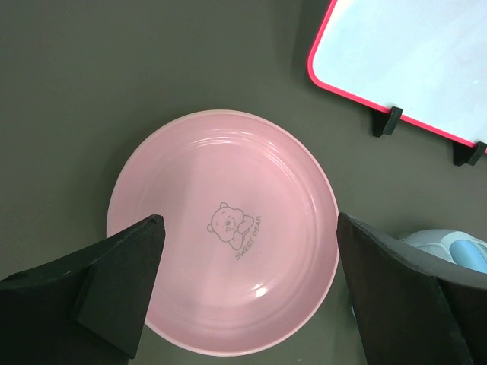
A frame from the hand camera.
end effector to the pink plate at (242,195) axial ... 9 cm
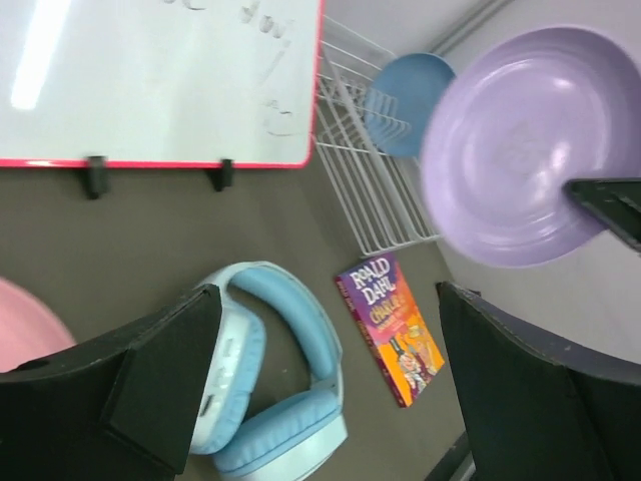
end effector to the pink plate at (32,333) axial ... 4 cm
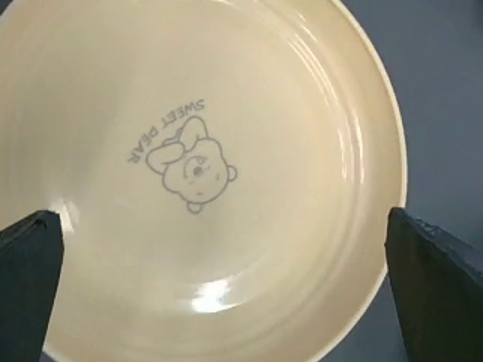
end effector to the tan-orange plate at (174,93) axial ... 11 cm
